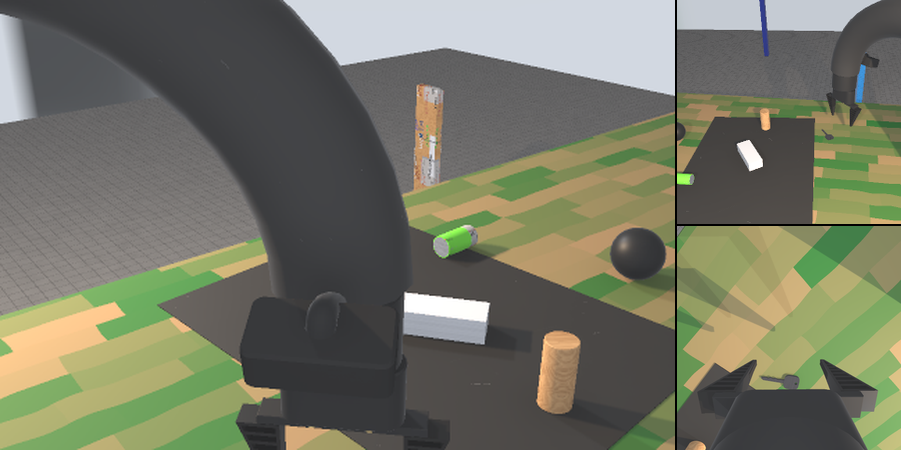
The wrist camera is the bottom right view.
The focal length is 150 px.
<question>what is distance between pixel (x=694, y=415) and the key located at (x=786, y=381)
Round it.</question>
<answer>16 cm</answer>
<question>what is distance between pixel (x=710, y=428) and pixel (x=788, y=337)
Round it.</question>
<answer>20 cm</answer>
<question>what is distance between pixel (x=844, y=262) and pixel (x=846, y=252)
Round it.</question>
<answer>1 cm</answer>
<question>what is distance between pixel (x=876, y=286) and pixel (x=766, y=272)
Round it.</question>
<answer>14 cm</answer>
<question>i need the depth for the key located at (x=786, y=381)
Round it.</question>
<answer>22 cm</answer>
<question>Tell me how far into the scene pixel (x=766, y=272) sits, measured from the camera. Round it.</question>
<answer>18 cm</answer>
